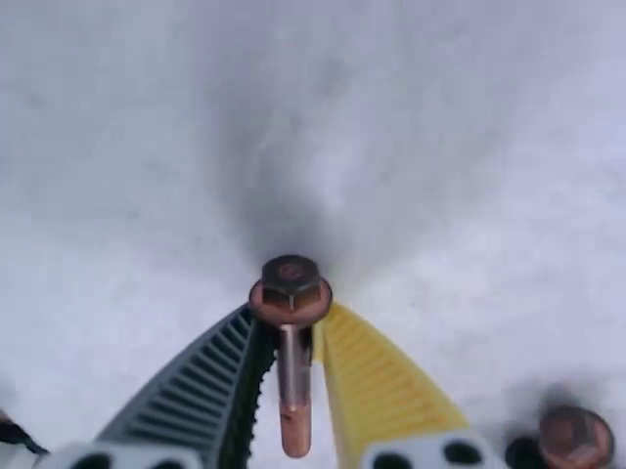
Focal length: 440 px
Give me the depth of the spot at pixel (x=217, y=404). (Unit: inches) roughly 3.5 inches
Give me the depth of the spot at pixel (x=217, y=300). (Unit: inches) roughly 5.4 inches
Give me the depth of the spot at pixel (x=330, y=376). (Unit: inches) roughly 4.1 inches
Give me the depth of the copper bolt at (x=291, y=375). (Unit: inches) roughly 4.7 inches
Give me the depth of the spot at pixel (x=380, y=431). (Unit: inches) roughly 3.3 inches
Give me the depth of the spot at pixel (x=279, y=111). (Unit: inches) roughly 4.2 inches
